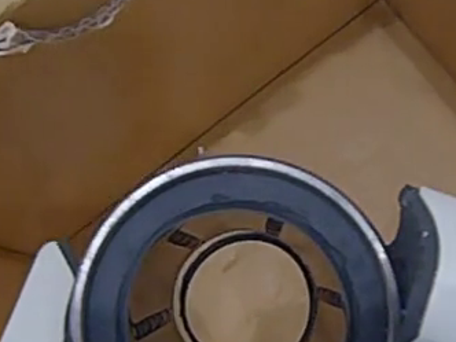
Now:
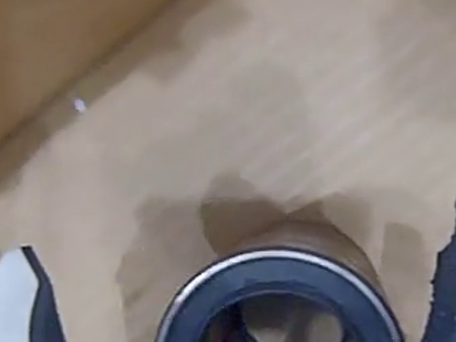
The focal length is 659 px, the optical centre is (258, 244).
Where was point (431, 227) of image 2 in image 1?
hidden
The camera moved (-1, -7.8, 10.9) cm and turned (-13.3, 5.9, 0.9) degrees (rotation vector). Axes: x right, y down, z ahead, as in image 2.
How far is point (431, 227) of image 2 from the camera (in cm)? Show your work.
Same point in image 1: hidden, so can't triangulate
Estimated depth ~ 19.0 cm
